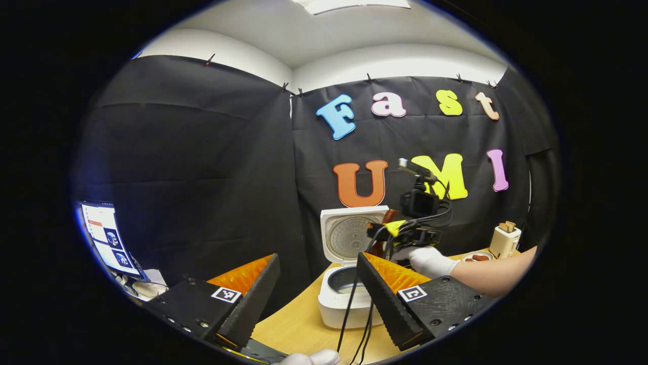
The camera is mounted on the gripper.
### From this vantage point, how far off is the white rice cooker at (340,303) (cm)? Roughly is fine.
Its depth is about 26 centimetres.

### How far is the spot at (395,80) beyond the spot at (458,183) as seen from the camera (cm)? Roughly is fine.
by 13 centimetres

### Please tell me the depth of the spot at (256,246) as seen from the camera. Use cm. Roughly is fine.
Depth: 71 centimetres.

